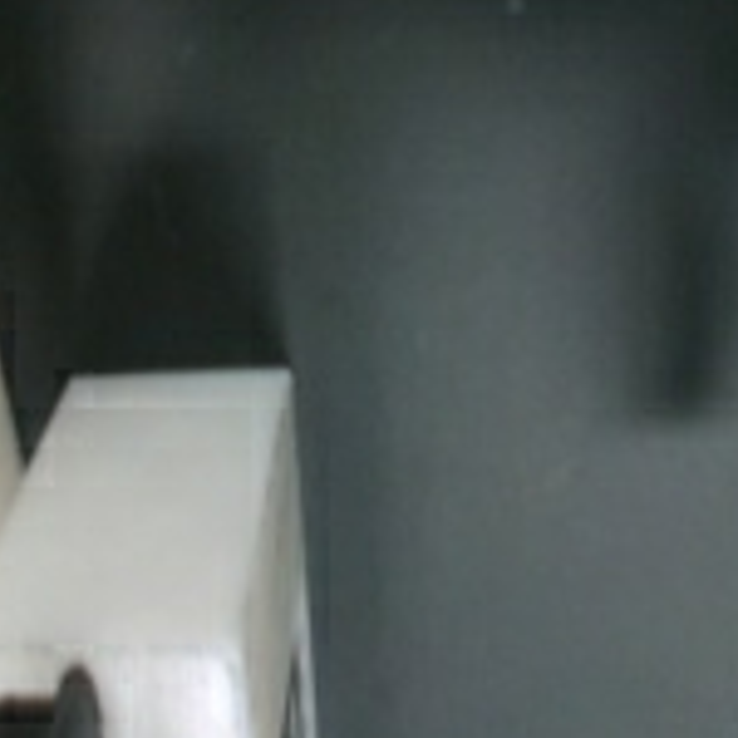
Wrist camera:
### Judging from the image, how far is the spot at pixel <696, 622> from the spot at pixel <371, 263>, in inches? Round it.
2 inches

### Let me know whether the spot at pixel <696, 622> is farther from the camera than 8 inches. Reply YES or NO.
NO

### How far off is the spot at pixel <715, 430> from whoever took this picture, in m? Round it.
0.10 meters

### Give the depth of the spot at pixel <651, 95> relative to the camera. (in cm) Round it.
9 centimeters

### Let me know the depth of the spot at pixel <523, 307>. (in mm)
97 millimeters

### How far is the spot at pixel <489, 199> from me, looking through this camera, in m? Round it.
0.09 meters

